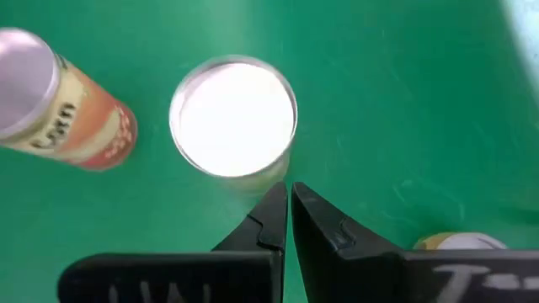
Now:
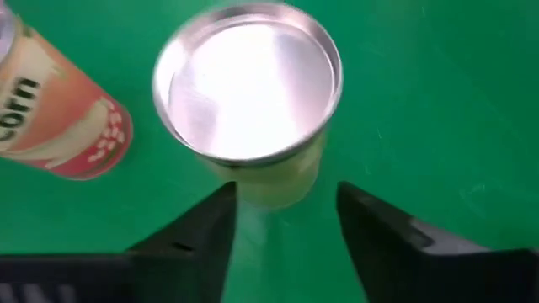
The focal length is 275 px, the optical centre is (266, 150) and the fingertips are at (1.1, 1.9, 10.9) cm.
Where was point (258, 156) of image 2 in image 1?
[242, 172]
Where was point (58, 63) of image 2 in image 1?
[86, 85]
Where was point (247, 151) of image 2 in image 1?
[235, 169]
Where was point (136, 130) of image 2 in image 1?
[139, 127]
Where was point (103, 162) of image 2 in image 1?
[115, 156]
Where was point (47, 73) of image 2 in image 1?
[80, 96]
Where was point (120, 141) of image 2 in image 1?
[129, 140]
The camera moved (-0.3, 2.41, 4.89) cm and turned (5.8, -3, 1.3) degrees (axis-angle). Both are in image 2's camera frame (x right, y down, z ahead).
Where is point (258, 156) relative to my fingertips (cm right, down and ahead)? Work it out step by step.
Match in image 1: (242, 172)
Lens distortion: small
With the camera's turn undone = (242, 172) rotated by (-5.8, 3, -1.3) degrees = (257, 201)
Disparity in y = 201 - 156 = 45 px
Pixels from centre = 201 - 150 = 51 px
Depth = (focal length * move down - pixels from centre * move ahead) / disparity = (275 * 2.41 - 51 * 4.89) / 45 = (662.75 - 249.39) / 45 = 413.36 / 45 = 9.2 cm
Right of the camera = (x - centre x) * depth / focal length = (258 - 266) * 9.2 / 275 = -0.3 cm
Down from the camera = (y - centre y) * depth / focal length = (156 - 150) * 9.2 / 275 = 0.2 cm
Offset = (right, down, depth) - fingertips = (-0.3, 0.2, 9.2) - (1.1, 1.9, 10.9) = (-1.4, -1.7, -1.7) cm
Would the fingertips close on that exact spot? no
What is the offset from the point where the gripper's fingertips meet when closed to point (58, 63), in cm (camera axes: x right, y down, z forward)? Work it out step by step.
Match in image 1: (86, 85)
Lens distortion: small
With the camera's turn undone = (86, 85) rotated by (-5.8, 3, -1.3) degrees = (108, 119)
Disparity in y = 119 - 63 = 56 px
Pixels from centre = 119 - 150 = -31 px
Depth = (focal length * move down - pixels from centre * move ahead) / disparity = (275 * 2.41 - (-31) * 4.89) / 56 = (662.75 - (-151.59)) / 56 = 814.34 / 56 = 14.5 cm
Right of the camera ≈ -11.1 cm
Down from the camera ≈ -4.7 cm
Offset = (right, down, depth) - fingertips = (-11.1, -4.7, 14.5) - (1.1, 1.9, 10.9) = (-12.2, -6.6, 3.6) cm
Would the fingertips close on that exact spot? no
